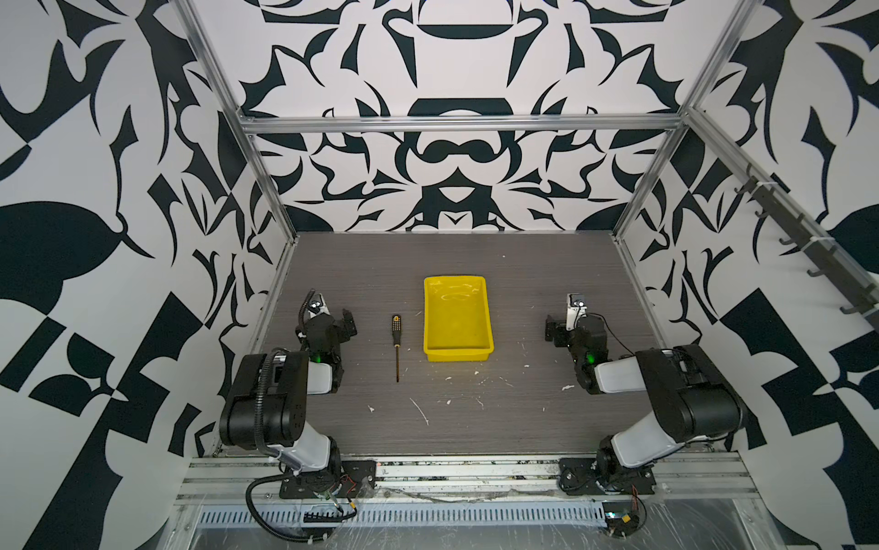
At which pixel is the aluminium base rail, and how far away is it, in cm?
(534, 472), 76.9 cm
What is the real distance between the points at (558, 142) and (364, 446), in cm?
96.3
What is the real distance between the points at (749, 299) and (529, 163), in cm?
64.7
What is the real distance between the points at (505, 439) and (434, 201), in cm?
74.9
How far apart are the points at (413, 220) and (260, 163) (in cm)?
50.7
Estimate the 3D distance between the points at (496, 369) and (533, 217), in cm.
58.0
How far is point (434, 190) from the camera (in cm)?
115.4
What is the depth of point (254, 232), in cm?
106.0
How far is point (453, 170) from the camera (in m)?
1.10
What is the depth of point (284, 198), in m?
1.16
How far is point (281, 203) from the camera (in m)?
1.17
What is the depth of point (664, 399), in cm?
48.6
